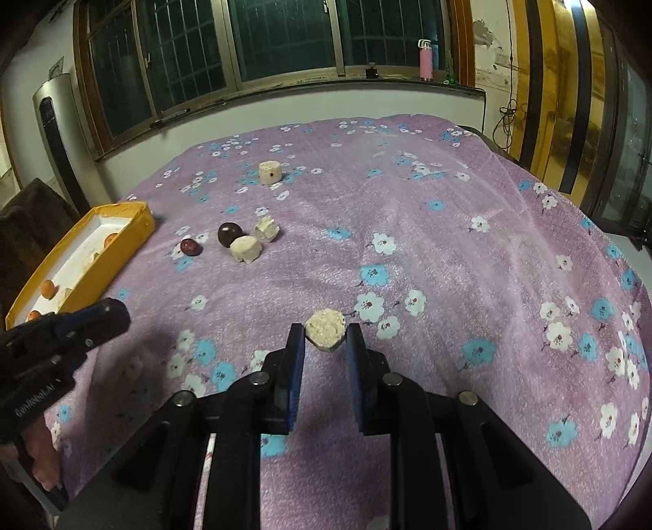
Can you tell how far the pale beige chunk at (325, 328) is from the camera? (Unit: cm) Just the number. 11.5
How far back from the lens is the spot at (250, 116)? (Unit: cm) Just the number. 112.7
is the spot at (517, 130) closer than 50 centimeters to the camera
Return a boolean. false
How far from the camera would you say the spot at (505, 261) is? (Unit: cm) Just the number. 17.7
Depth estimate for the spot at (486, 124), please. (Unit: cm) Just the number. 97.1
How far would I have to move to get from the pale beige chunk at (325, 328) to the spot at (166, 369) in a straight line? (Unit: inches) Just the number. 5.2
